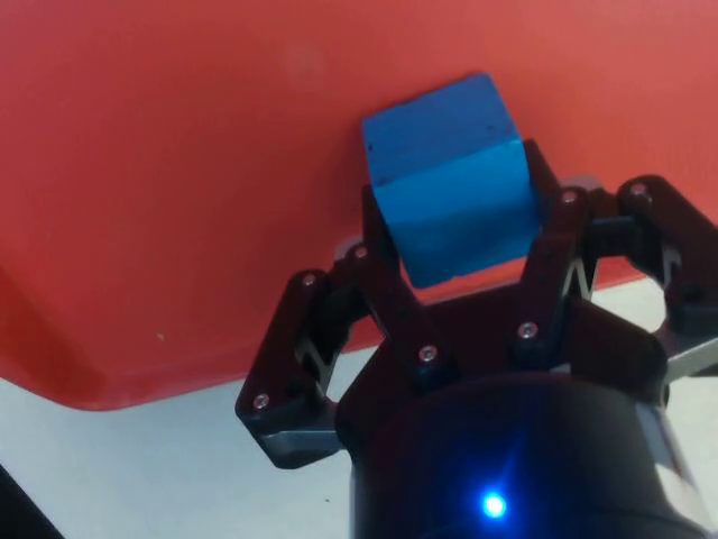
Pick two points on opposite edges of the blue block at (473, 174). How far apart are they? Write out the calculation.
Actual size: about 4.5 cm
Endpoints: (381, 209), (525, 156)
Size in the image = sqrt((525 - 381)^2 + (209 - 156)^2) = 153 px
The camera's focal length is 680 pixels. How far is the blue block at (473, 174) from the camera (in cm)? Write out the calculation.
Depth = focal length * actual size / size in the image = 680 * 4.5 / 153 = 20.0 cm
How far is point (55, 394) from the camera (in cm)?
33.6
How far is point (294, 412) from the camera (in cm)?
15.6
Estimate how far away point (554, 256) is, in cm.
15.4
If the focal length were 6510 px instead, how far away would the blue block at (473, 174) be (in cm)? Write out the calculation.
Depth = focal length * actual size / size in the image = 6510 * 4.5 / 153 = 191.5 cm
